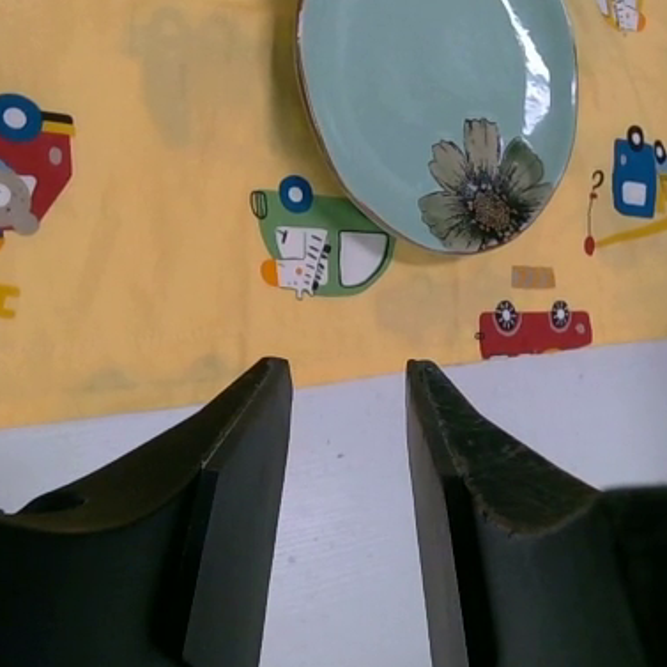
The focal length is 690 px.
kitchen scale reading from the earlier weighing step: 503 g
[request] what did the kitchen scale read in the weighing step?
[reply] 503 g
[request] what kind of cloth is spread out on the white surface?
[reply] a yellow cloth printed with cartoon vehicles
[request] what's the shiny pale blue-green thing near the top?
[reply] a plate
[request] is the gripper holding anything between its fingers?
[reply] no, it's empty
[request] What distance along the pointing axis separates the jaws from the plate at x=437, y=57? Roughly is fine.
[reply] 10 inches.
